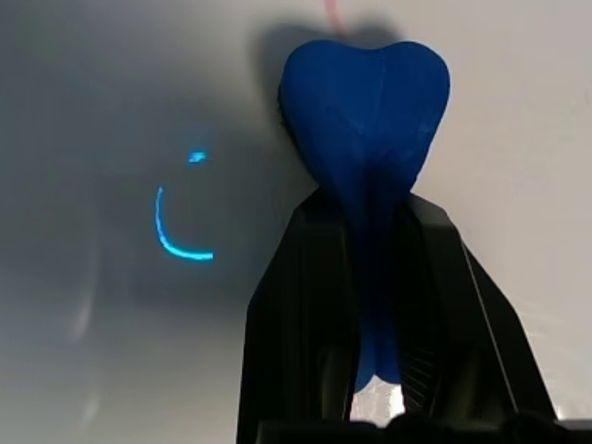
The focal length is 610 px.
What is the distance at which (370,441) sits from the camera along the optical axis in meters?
0.068

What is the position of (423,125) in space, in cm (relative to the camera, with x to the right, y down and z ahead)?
(2.8, -2.1, 13.2)

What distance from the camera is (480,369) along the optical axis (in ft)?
0.299

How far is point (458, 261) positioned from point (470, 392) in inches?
1.00

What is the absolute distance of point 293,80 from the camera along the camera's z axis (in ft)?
0.449

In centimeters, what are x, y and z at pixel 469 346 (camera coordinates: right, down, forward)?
(2.6, 1.9, 9.2)

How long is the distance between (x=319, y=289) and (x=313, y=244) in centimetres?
1.2

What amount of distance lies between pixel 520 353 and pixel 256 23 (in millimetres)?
99

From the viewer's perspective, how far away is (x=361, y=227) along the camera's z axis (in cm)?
13.3

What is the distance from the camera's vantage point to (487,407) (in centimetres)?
8.9

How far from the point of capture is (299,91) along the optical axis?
0.135m

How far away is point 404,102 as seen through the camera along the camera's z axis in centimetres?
13.0

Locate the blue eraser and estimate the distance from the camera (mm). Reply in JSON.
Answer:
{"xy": [364, 117], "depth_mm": 131}

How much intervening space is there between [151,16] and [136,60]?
11 mm

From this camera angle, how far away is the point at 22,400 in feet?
0.499
